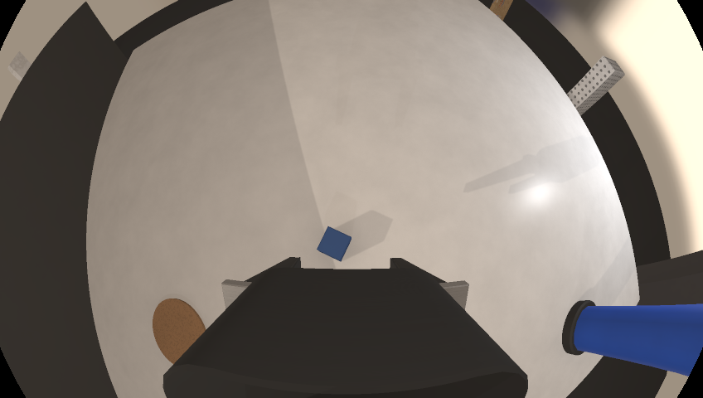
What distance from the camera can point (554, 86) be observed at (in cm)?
36.8

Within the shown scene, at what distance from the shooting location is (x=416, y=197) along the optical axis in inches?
10.80

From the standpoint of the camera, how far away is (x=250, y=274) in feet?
0.795

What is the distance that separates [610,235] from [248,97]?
2.327 feet

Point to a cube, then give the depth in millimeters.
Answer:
[334, 244], 230 millimeters

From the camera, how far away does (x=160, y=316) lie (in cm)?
21.3

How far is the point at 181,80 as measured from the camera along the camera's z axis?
33.8 centimetres

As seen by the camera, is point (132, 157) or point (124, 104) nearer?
point (132, 157)

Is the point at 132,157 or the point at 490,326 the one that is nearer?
the point at 490,326

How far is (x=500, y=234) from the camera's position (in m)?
0.262

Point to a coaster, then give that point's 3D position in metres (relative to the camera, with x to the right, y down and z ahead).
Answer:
(176, 327), at (-0.221, 0.163, 0.211)

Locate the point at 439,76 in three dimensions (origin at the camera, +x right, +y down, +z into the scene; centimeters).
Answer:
(14.7, -20.4, 34.1)

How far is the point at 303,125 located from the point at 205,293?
0.814 ft

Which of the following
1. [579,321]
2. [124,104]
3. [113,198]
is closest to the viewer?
[579,321]

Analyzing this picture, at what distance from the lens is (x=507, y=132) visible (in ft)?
1.024

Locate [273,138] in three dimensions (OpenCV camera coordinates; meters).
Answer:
(-0.104, -0.081, 0.295)

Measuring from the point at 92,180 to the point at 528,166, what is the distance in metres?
0.799

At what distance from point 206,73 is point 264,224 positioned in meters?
0.321

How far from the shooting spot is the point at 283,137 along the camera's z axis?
0.296 meters
